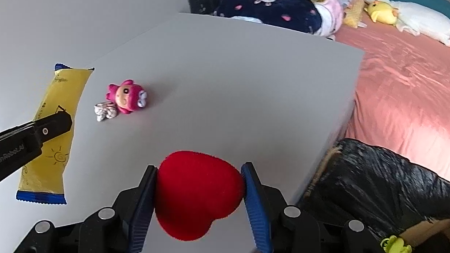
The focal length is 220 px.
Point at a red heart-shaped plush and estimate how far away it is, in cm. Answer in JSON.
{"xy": [199, 188], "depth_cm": 10.0}
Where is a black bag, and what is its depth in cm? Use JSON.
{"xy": [371, 185], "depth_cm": 27.6}
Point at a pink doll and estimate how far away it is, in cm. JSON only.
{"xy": [129, 97], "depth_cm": 27.7}
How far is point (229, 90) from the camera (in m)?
0.29
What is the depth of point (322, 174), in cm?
29.3
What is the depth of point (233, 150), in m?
0.22
